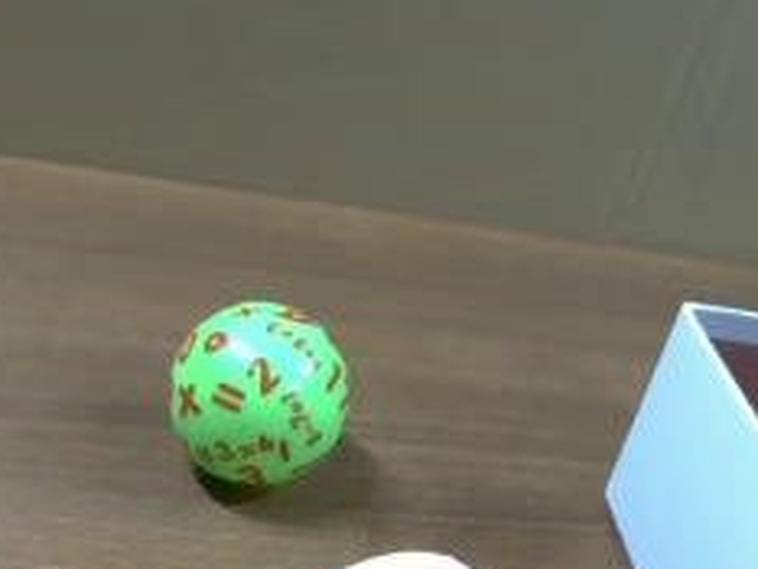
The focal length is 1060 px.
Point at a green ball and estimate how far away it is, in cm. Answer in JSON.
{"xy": [261, 378], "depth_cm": 35.2}
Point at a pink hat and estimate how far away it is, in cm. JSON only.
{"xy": [414, 567], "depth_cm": 29.6}
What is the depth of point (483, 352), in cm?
50.6
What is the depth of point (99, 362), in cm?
43.3
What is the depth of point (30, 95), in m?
0.572
